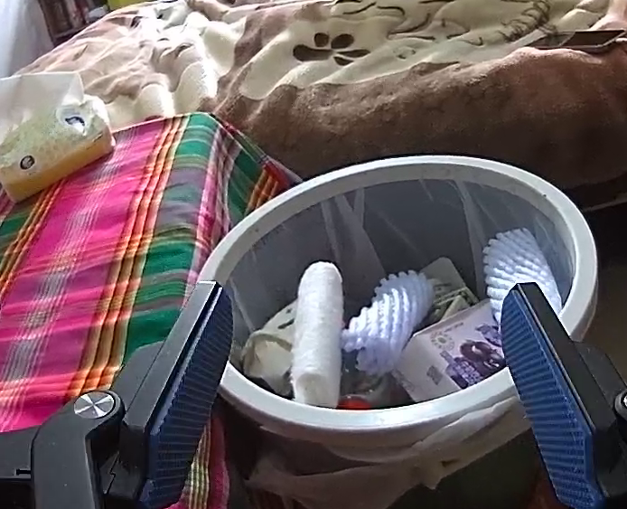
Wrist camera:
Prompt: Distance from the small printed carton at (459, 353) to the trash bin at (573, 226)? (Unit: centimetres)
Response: 10.0 centimetres

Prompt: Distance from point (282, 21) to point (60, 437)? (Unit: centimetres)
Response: 97.7 centimetres

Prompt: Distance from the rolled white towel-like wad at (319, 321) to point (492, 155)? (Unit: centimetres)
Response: 43.4 centimetres

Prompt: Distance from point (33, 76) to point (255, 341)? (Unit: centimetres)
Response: 41.5 centimetres

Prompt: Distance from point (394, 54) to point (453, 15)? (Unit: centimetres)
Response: 13.7 centimetres

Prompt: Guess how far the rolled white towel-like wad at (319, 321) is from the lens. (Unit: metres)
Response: 0.308 metres

